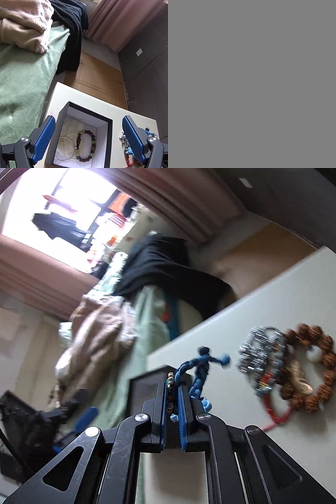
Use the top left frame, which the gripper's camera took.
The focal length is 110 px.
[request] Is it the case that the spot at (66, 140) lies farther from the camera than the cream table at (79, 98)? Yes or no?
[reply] no
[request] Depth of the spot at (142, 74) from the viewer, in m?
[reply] 1.053 m
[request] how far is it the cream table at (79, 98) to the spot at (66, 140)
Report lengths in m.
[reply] 0.118 m
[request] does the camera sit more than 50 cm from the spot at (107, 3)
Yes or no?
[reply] yes
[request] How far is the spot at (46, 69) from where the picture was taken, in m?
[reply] 0.301 m
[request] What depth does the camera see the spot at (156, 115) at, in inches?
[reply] 28.1 in
